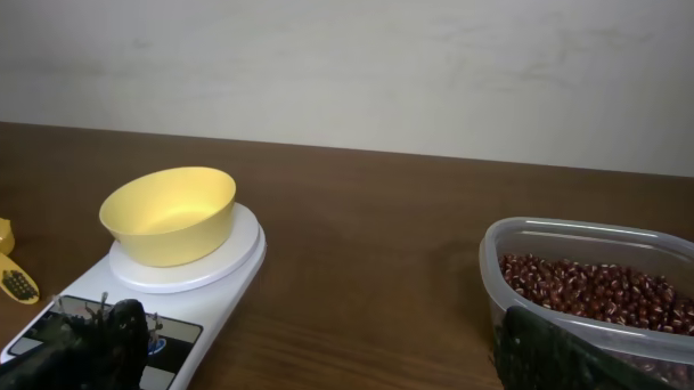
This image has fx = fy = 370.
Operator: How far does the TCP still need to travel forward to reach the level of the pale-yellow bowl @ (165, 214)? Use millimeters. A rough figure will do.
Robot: ~268 mm
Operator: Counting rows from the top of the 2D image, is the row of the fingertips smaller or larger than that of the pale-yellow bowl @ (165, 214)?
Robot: larger
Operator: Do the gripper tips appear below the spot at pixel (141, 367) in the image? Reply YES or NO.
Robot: NO
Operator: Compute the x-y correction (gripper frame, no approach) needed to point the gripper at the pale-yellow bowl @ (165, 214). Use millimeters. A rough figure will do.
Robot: 171 mm left, 116 mm down
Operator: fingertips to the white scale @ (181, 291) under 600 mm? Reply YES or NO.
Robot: YES
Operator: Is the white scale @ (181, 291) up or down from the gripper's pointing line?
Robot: down
